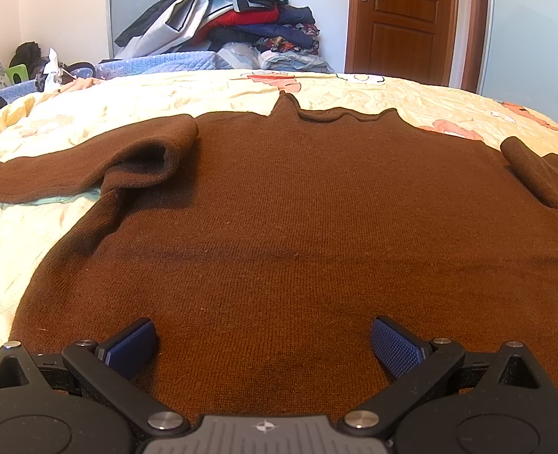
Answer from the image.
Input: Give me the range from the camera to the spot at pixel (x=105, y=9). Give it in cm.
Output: 190.0 cm, roughly.
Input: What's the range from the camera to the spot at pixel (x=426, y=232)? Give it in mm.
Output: I'd say 203 mm.
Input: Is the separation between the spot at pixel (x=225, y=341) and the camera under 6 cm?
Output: Nope
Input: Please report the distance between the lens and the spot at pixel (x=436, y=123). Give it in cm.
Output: Roughly 41.9 cm.
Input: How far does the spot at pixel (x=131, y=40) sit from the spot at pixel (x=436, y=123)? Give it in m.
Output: Around 2.106 m, point to point.
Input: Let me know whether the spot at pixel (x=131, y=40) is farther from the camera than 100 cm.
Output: Yep
